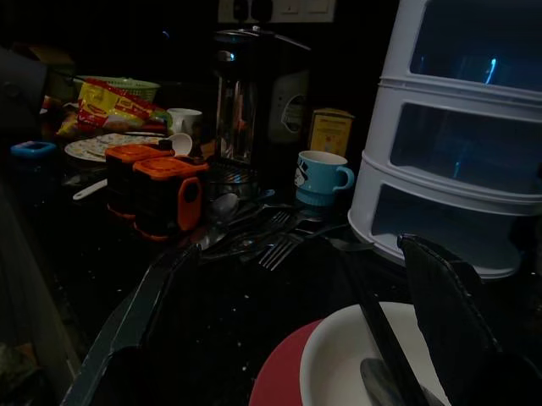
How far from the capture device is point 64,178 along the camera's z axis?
1.864 feet

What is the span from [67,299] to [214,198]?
244 mm

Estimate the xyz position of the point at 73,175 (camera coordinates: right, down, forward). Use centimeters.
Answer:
(-34.3, -3.7, 58.7)

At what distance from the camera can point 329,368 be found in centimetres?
20.4

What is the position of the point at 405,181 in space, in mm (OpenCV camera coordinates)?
(163, -19, 419)

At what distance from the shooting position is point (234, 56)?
53.8cm

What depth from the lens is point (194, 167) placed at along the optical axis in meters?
0.421

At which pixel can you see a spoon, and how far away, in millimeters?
(383, 381), 209 millimeters

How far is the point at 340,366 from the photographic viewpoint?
212 millimetres

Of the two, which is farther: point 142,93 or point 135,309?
point 142,93

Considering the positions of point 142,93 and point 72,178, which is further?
point 142,93

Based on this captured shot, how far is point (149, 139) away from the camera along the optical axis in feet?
2.301

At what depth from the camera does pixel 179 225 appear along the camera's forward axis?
41.4cm

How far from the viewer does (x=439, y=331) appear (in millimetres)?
82

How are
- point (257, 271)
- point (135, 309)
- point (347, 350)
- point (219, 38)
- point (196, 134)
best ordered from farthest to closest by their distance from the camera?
point (196, 134) > point (219, 38) > point (257, 271) > point (347, 350) > point (135, 309)

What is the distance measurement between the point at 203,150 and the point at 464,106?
1.812 feet

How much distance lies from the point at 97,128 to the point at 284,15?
47.2cm

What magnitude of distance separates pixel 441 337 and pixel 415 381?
12.3 centimetres
